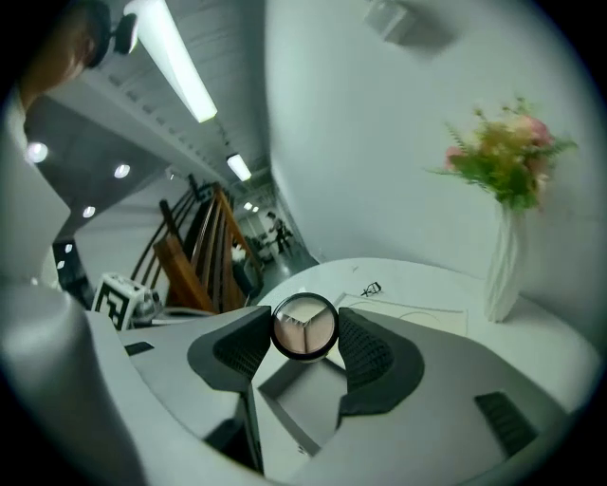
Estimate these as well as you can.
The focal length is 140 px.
* **Euclidean distance the round compact at [303, 327] to the surface at [229, 291]:** 2064 mm
* **Euclidean distance the surface at [335, 369] to the surface at [299, 341]:** 216 mm
* **Euclidean distance the surface at [427, 289] to the surface at [356, 355]:** 353 mm
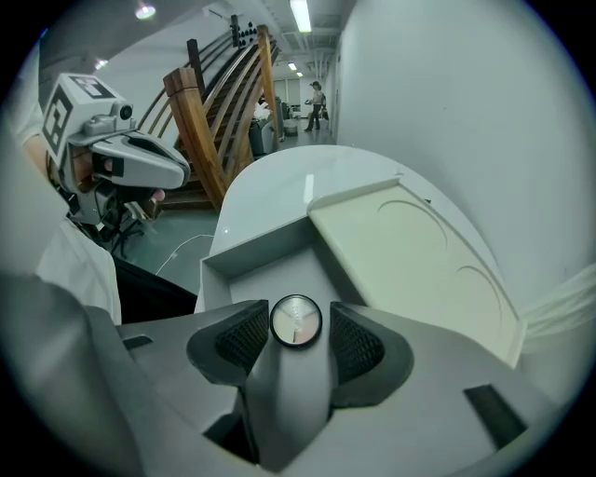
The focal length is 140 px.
* **Euclidean distance the surface at [394, 144] to the surface at [327, 292]:** 833 mm
* **Euclidean distance the surface at [251, 156] to the surface at [363, 177]:** 2127 mm
* **Euclidean distance the surface at [304, 273] to the surface at [364, 221]:** 92 mm
